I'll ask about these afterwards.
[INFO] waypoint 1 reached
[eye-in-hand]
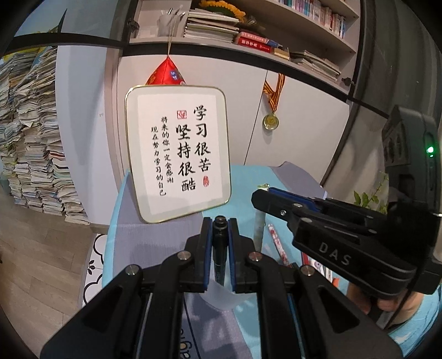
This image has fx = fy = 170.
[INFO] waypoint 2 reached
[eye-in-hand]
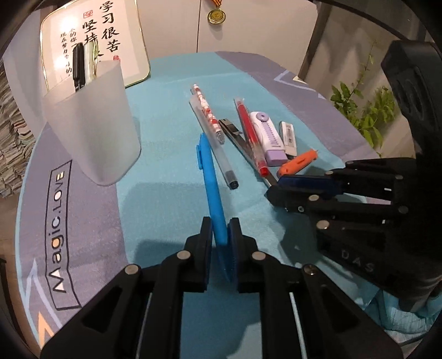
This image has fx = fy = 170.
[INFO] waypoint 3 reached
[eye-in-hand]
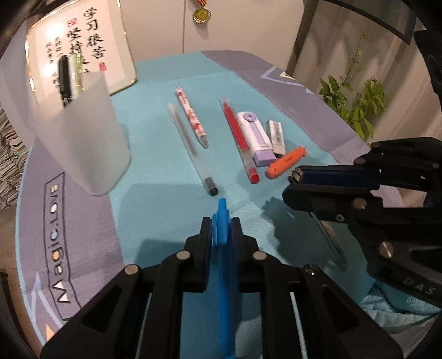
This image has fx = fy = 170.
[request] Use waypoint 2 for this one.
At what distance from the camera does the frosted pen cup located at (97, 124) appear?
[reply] 8.9 cm
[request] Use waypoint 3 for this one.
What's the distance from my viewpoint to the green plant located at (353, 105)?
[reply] 47.4 cm
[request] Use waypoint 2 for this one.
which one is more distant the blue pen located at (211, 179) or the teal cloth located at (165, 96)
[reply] The teal cloth
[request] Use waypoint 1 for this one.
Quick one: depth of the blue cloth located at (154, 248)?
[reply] 24.5 cm
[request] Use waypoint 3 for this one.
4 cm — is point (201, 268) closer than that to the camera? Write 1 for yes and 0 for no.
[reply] 0
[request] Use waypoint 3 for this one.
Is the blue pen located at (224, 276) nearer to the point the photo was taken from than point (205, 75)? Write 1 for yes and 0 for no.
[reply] 1
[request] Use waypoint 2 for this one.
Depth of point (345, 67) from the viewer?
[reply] 47.6 cm
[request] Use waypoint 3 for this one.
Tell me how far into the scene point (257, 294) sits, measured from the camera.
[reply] 10.4 cm
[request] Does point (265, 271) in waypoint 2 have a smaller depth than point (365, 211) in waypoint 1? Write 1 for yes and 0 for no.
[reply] 1
